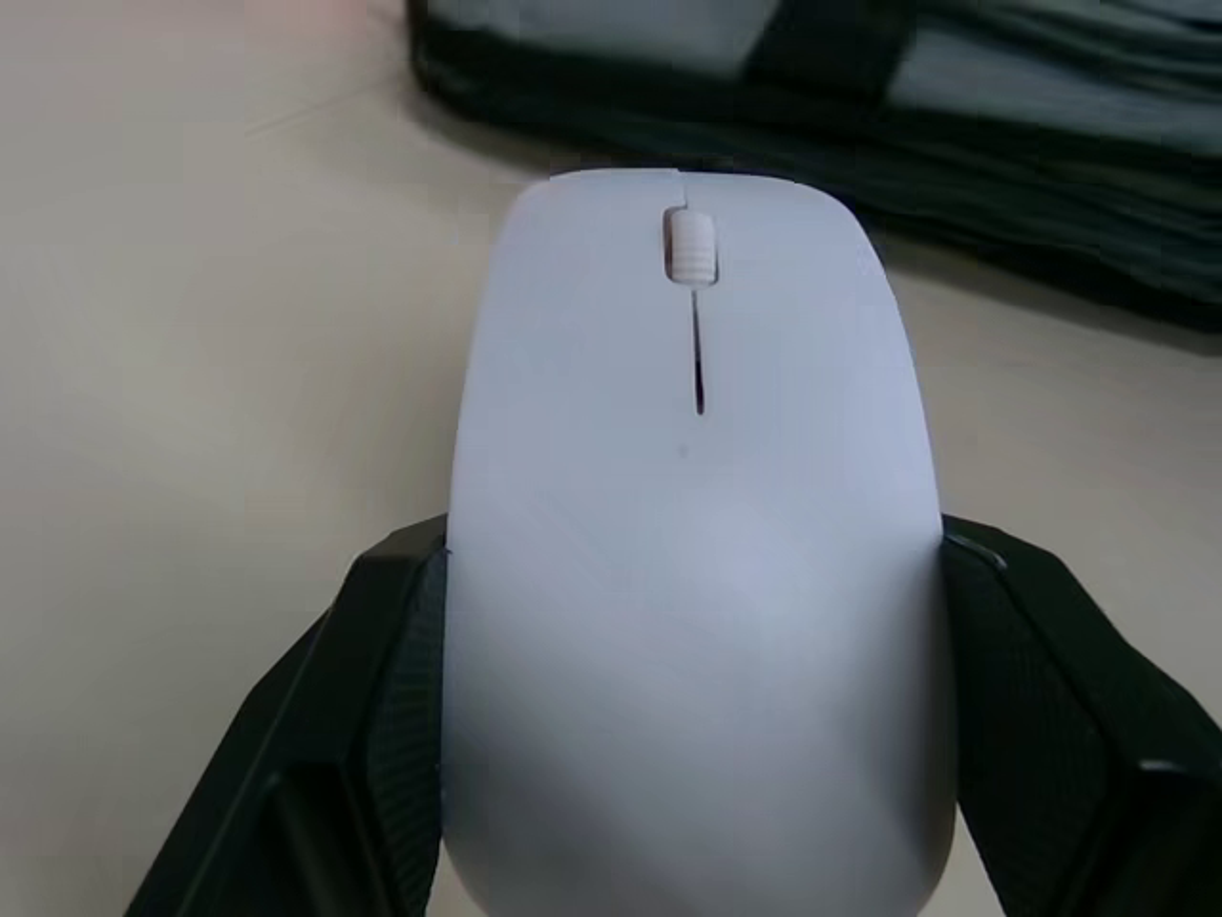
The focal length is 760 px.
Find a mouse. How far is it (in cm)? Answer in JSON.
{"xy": [697, 705], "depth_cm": 6.9}
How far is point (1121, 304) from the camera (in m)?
0.214
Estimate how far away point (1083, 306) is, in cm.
21.5
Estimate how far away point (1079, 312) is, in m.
0.214
